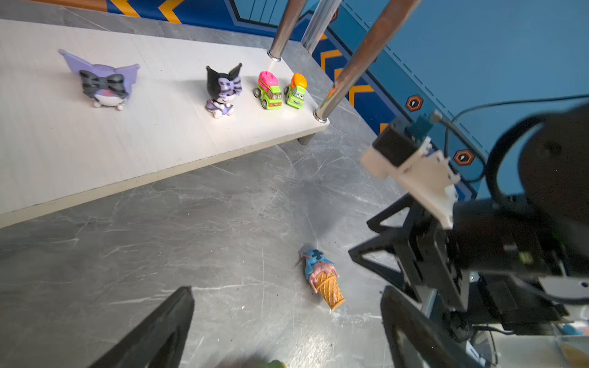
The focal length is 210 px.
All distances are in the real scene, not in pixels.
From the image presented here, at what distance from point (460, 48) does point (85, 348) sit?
2.679 feet

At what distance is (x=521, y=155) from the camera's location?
0.108 meters

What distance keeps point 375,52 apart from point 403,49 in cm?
41.0

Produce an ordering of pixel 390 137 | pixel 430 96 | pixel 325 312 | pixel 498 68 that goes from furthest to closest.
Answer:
pixel 430 96
pixel 498 68
pixel 325 312
pixel 390 137

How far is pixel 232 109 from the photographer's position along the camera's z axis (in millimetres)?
276

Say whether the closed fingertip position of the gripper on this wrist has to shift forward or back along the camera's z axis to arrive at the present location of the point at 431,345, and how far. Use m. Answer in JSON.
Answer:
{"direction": "back", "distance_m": 0.029}

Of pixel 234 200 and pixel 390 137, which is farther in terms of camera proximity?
pixel 234 200

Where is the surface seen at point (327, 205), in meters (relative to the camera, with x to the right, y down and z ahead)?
(0.075, 0.044, 0.380)

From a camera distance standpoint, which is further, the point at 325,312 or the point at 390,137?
the point at 325,312

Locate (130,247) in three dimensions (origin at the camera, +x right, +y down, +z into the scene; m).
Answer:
(-0.162, 0.065, 0.214)

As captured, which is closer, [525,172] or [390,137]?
[525,172]

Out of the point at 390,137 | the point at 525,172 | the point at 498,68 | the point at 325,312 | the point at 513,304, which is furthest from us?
the point at 498,68

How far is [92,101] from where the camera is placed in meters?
0.203

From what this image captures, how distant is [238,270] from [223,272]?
1.7 centimetres

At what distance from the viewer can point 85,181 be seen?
0.553 feet

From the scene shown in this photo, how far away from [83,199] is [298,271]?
0.242 metres

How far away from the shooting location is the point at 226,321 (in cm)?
22.2

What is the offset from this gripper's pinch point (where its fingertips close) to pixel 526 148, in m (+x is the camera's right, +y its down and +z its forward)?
(0.125, -0.066, 0.012)

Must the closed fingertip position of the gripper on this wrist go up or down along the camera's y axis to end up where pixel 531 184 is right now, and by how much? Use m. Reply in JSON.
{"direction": "up", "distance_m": 0.049}

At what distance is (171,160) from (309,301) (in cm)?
23.6

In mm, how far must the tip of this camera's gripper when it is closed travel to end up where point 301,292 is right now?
205

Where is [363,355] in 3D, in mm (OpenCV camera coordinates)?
(102, 219, 275)

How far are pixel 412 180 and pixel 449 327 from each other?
1.153ft

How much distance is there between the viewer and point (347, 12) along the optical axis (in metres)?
0.661

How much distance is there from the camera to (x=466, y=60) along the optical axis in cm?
51.3

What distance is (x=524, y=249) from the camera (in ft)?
0.469

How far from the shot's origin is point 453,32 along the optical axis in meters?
0.514
